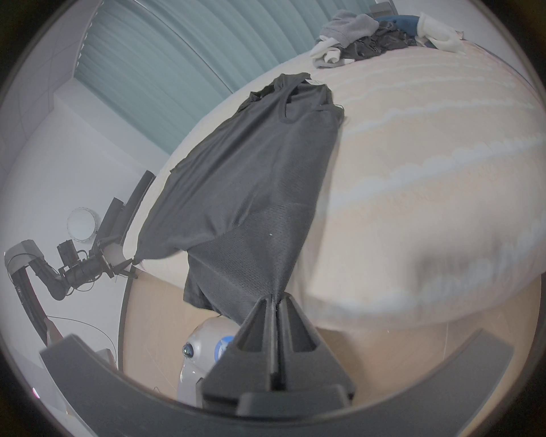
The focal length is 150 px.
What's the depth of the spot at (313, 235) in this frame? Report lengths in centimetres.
The camera is 10.1 centimetres from the spot at (313, 235).
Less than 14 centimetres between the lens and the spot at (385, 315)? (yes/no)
yes
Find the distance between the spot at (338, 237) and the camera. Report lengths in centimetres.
I'd estimate 9.1 centimetres.
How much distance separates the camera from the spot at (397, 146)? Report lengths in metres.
I'd estimate 0.089 metres.
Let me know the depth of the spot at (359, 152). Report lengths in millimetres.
108 millimetres or so.
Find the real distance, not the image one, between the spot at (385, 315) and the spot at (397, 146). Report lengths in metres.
Looks like 0.122 metres.
